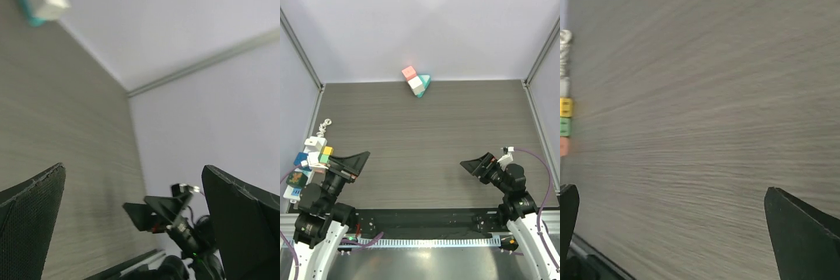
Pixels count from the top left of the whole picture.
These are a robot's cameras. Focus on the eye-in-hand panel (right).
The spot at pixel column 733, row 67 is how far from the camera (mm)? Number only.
283
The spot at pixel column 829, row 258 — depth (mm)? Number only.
88
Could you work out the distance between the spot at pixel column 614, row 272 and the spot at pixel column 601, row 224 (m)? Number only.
0.089
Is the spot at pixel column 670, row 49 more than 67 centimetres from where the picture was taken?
no
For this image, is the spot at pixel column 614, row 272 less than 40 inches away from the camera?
yes
